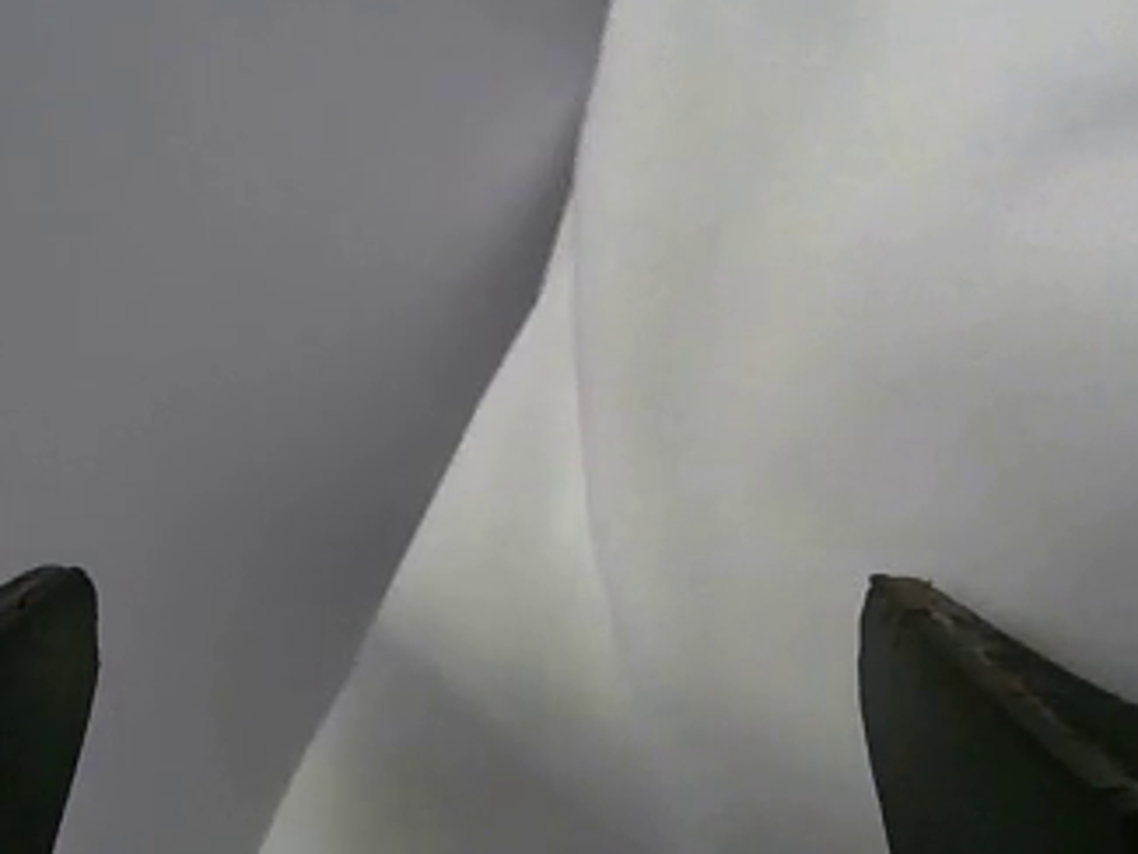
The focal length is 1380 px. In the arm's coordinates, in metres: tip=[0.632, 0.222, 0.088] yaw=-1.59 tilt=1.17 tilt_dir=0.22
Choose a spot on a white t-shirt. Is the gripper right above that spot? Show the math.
White t-shirt: pixel (1108, 295)
Spot straight below the gripper: (690, 645)
Gap right in the picture ≈ 0.061 m
Gap up in the picture ≈ 0.042 m
Picture right, in the arm's axes = (cos(yaw), sin(yaw)) = (cos(-1.59), sin(-1.59)) = (-0.019, -1.000)
Picture up, in the arm's axes = (-sin(yaw), cos(yaw)) = (1.000, -0.019)
Move = gap right · picture right + gap up · picture up = 0.061 · (-0.019, -1.000) + 0.042 · (1.000, -0.019) = (0.041, -0.062) m
Goal = tip + move = (0.632, 0.222) + (0.041, -0.062) = (0.673, 0.160) m
Length of the move = √(0.041² + (-0.062)²) = 0.074 m
Lined up (within 0.02 m)? 0.074 ≥ 0.02, so no
